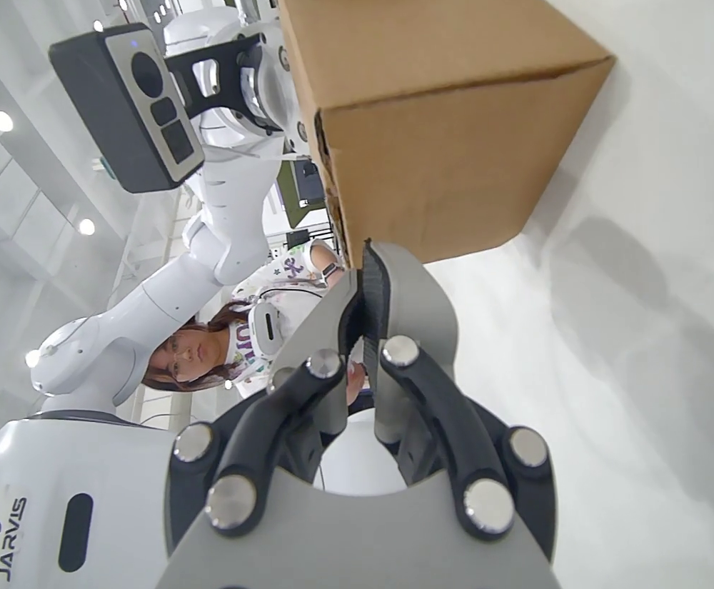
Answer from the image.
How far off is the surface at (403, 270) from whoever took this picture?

About 9.9 centimeters

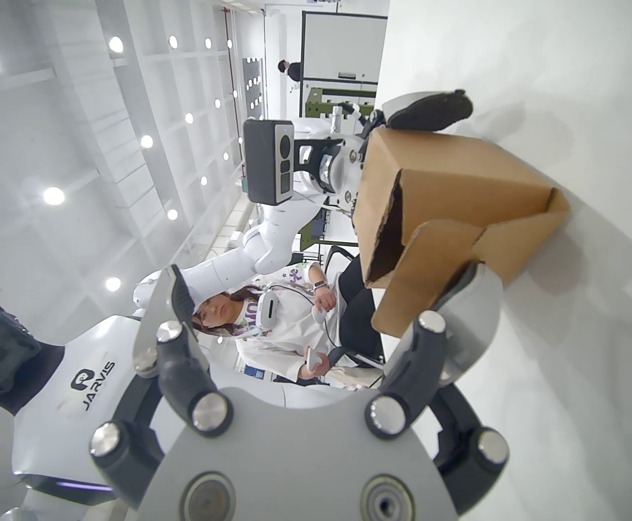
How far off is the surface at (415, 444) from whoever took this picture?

About 5.1 centimeters

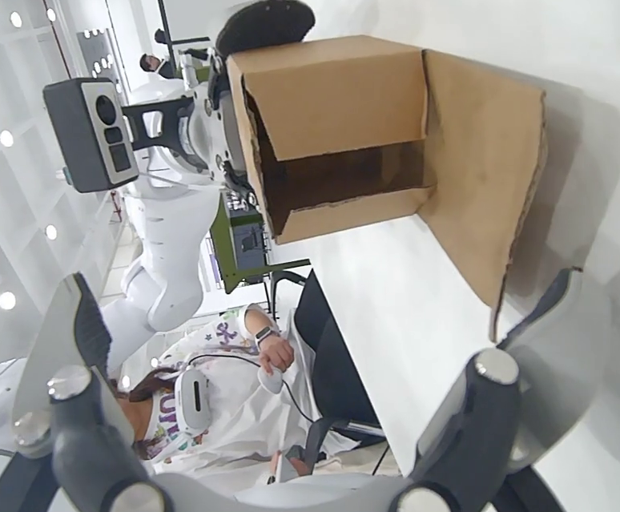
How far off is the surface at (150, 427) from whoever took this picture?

About 93.9 centimeters

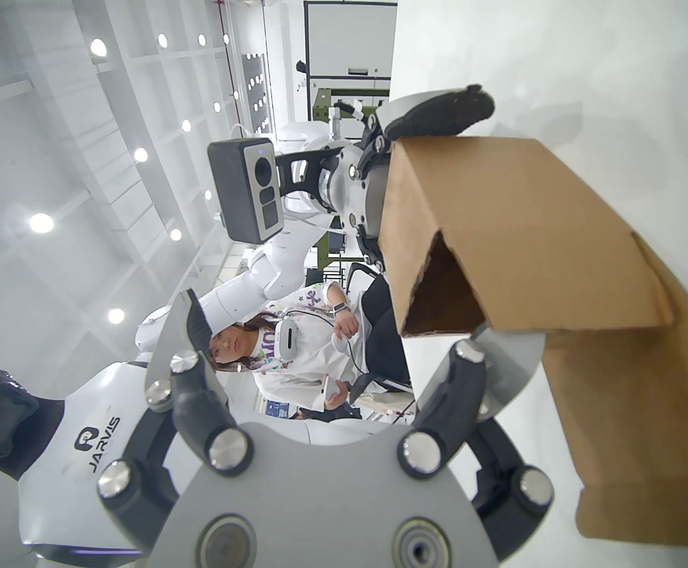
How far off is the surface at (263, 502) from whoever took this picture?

About 4.8 centimeters

